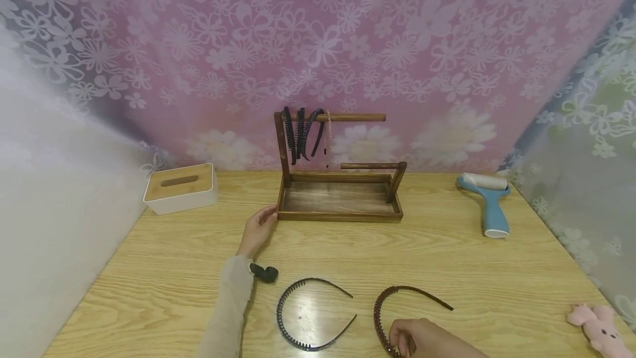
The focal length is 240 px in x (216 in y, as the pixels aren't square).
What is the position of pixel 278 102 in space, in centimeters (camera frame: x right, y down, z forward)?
(-7.7, -19.6, 54.7)

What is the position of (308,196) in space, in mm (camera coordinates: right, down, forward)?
(-9, 51, 645)

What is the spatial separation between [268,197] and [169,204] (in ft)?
0.805

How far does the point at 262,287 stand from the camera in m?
0.472

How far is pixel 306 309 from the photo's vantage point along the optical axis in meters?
0.438

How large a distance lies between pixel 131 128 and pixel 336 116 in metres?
0.474

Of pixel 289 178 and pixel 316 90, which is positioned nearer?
pixel 316 90

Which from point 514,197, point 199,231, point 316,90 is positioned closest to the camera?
point 316,90

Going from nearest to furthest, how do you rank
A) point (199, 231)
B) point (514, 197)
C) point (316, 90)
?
point (316, 90) → point (199, 231) → point (514, 197)

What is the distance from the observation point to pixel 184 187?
60.4 cm

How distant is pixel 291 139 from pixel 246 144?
179 mm

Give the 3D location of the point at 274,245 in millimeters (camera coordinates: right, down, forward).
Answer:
(-85, 167, 544)

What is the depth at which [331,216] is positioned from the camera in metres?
0.581

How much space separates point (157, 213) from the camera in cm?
61.1

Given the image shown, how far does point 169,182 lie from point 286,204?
0.307 meters

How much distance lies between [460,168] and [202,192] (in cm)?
71.1

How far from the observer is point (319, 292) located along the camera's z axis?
460 mm

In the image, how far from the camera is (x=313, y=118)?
1.587ft

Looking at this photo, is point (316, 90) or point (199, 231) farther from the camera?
point (199, 231)

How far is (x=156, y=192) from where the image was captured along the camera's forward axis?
23.44 inches

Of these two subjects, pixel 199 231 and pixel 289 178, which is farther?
pixel 289 178

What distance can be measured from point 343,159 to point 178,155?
46.9 cm

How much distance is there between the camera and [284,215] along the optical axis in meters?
0.583
